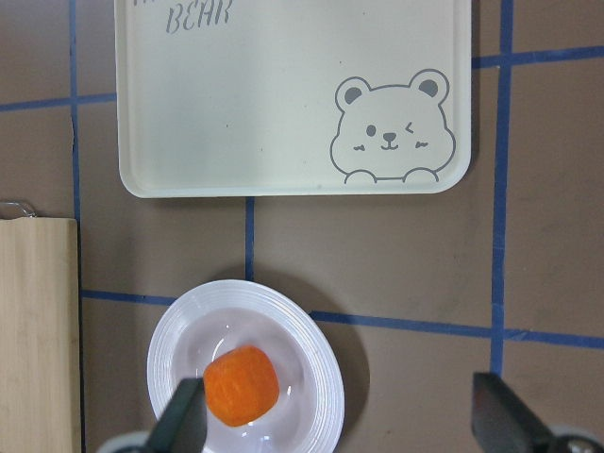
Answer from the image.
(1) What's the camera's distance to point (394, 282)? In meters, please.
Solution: 0.42 m from the camera.
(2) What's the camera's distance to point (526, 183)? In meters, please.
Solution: 0.37 m from the camera.
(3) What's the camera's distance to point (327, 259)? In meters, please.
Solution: 0.44 m from the camera.
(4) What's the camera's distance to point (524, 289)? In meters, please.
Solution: 0.38 m from the camera.
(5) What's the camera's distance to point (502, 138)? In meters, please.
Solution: 0.38 m from the camera.
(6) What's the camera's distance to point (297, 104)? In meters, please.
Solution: 0.44 m from the camera.
